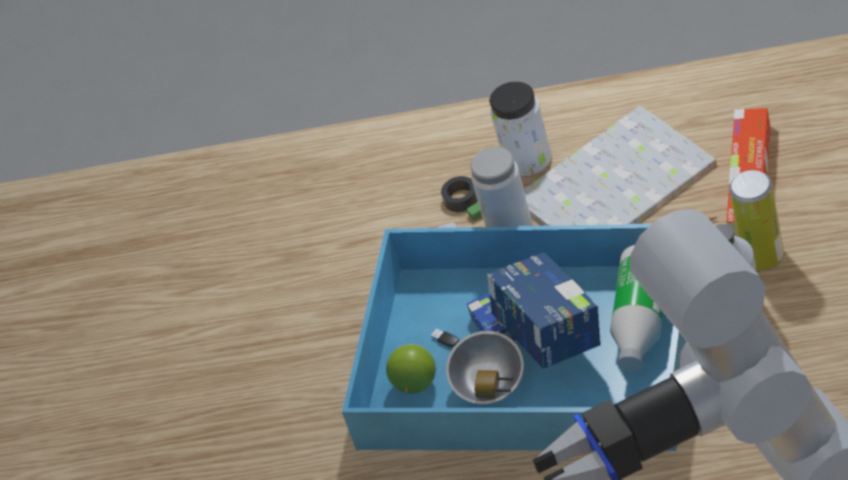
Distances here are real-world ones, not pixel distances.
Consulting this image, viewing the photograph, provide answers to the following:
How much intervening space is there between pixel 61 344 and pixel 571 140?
0.729m

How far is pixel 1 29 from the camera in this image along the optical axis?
5.257 metres

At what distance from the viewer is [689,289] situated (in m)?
2.675

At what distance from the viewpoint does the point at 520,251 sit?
3.444 metres

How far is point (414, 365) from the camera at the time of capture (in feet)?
10.888

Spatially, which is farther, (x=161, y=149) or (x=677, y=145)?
(x=161, y=149)

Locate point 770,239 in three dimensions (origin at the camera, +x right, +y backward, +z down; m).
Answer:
(0.429, -3.340, -0.001)

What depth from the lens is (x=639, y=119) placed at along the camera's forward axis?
3.593 metres

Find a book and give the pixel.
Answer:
(619, 175)

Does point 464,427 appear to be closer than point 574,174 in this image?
Yes

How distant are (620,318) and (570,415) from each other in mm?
161

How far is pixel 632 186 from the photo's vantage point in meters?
3.512

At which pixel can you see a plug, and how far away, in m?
(489, 384), 3.301 m

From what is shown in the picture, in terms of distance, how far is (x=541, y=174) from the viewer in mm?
3578

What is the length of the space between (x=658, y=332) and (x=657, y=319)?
0.052 feet

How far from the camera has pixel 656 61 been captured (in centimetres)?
480.6

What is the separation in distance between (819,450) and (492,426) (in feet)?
1.504

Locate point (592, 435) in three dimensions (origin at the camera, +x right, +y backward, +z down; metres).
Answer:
(0.176, -2.823, 0.205)

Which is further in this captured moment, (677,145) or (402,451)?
(677,145)
